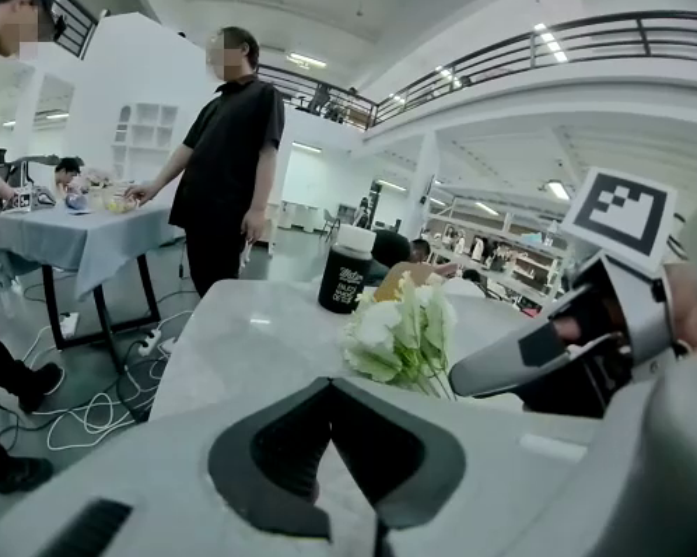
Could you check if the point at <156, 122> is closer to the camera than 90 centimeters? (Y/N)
N
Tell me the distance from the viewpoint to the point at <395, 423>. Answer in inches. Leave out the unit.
2.5
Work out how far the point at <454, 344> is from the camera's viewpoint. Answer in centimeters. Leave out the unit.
40.0
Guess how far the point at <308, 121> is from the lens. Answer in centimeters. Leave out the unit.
383.7
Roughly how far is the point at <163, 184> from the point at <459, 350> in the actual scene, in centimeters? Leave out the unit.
122.1
